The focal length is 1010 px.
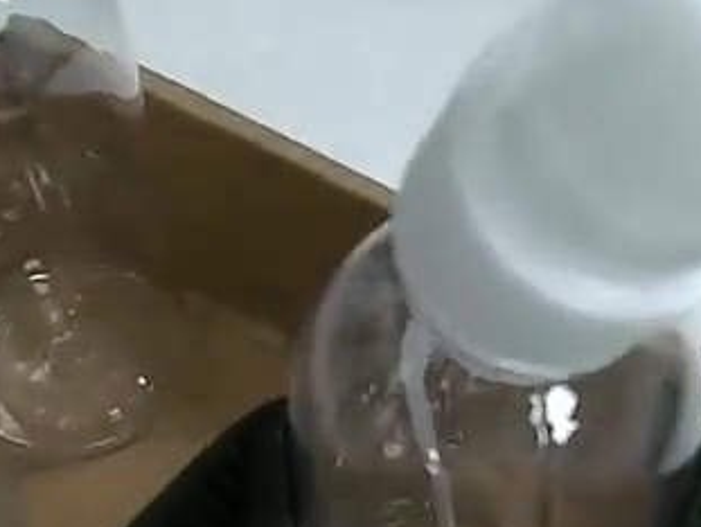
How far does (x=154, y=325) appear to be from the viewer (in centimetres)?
19.0

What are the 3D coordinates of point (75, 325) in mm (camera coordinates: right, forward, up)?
(-48, 186, -11)

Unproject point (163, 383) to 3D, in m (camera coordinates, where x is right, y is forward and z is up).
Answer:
(-0.033, 0.185, -0.021)

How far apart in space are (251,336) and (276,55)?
0.074m

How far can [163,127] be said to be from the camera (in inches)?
6.60

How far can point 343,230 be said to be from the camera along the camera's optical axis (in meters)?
0.162

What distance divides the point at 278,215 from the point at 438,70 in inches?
3.27

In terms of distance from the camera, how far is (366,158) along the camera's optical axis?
0.220 m

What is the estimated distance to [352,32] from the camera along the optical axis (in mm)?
240

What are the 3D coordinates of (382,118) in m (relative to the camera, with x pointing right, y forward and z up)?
(0.007, 0.226, 0.032)

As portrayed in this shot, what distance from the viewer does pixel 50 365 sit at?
0.603 feet

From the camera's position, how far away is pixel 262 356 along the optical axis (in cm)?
19.0

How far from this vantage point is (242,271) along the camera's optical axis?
7.28 inches

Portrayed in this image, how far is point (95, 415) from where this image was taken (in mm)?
180
